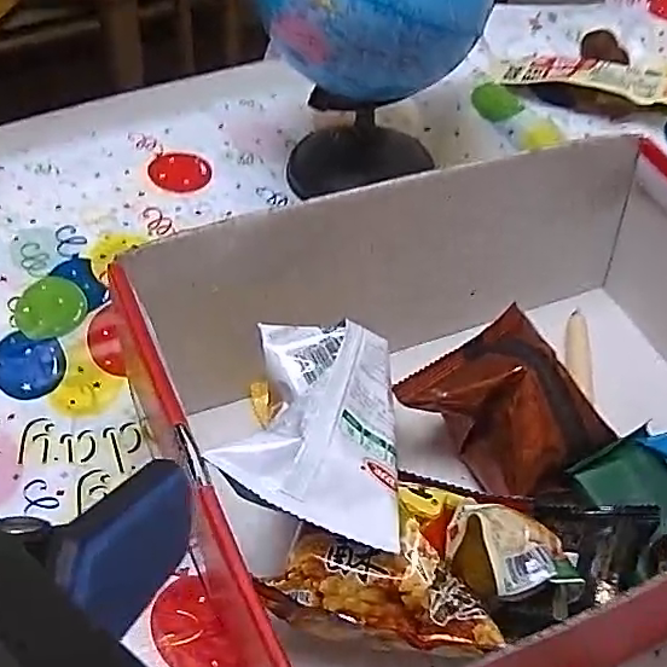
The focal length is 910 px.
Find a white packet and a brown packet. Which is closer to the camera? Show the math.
White packet: at (326, 430), depth ~ 31.9 cm
Brown packet: at (508, 400), depth ~ 39.2 cm
Depths: 31.9 < 39.2
Closer: white packet
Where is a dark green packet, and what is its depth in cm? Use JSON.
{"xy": [616, 479], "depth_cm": 39.3}
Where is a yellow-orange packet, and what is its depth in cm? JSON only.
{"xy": [375, 587], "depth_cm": 30.3}
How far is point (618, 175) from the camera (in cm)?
47.4
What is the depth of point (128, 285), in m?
0.347
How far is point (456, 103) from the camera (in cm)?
64.1
